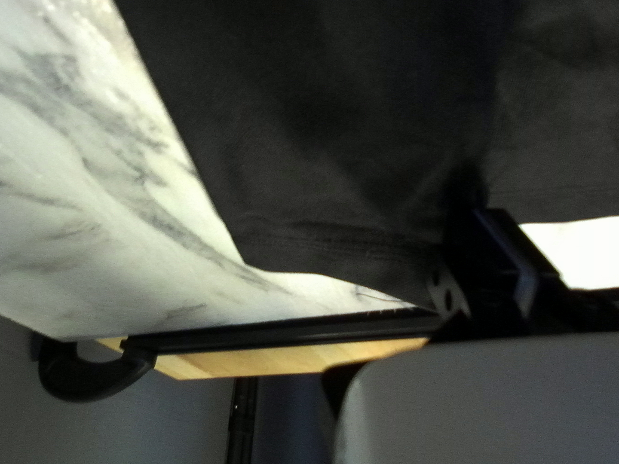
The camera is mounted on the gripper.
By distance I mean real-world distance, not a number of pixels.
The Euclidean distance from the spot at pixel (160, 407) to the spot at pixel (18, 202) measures 39.3 cm.
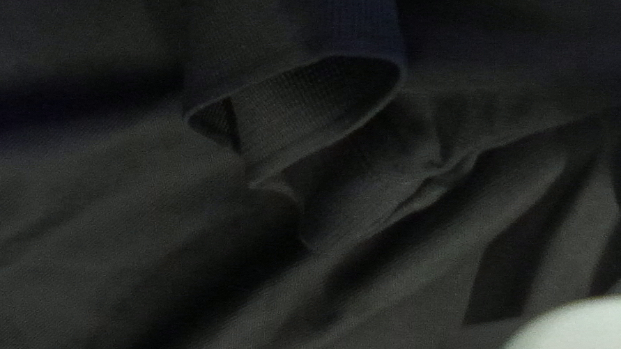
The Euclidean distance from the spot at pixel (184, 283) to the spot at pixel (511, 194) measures 9.4 cm.
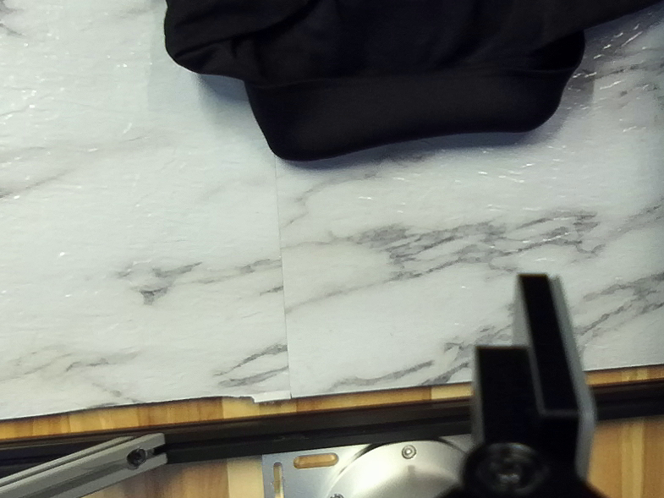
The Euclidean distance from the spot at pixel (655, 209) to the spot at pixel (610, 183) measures 3.7 cm.
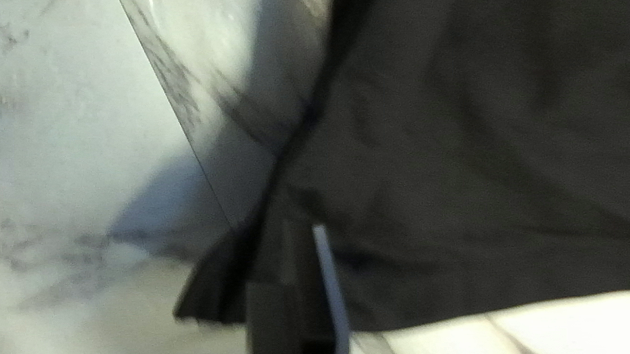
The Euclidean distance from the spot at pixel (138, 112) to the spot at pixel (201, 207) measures 4.5 cm.
